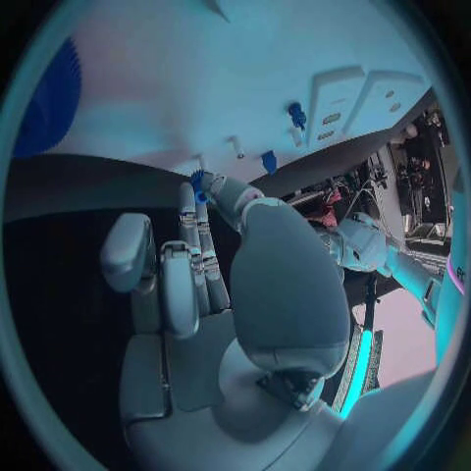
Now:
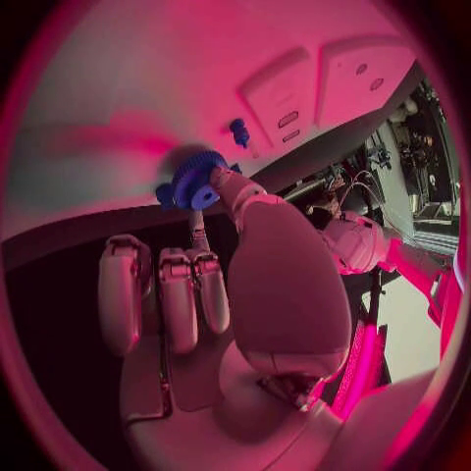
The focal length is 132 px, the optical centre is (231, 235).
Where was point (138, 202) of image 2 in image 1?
[170, 163]
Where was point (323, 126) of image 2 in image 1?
[348, 133]
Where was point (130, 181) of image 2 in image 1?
[180, 126]
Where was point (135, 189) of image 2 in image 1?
[178, 142]
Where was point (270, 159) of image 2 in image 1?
[297, 155]
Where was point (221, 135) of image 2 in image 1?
[280, 114]
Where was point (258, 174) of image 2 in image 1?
[281, 169]
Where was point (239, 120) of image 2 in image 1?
[300, 105]
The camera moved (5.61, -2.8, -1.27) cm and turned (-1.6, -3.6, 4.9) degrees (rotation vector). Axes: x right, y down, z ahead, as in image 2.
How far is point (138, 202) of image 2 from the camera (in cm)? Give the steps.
Match in image 1: (170, 163)
Lens distortion: too large to triangulate
Depth by eye ≈ 14.7 cm
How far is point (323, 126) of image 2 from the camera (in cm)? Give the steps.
Match in image 1: (348, 133)
Lens distortion: too large to triangulate
Depth by eye ≈ 14.0 cm
